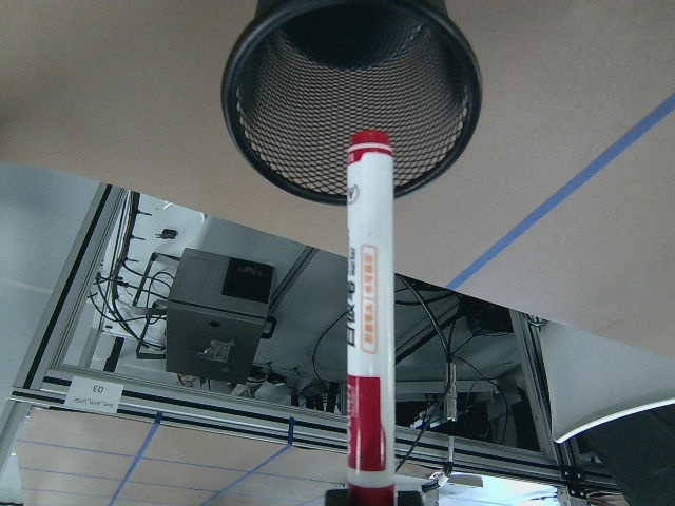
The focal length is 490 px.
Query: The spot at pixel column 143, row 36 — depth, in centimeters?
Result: ~25cm
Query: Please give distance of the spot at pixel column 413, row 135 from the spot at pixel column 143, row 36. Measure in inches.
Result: ~6in
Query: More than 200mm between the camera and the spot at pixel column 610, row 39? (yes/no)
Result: yes
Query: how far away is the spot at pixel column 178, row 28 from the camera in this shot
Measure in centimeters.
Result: ~25cm
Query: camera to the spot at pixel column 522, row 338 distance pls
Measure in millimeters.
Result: ~1360mm
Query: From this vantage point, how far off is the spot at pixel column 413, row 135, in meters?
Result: ~0.21m
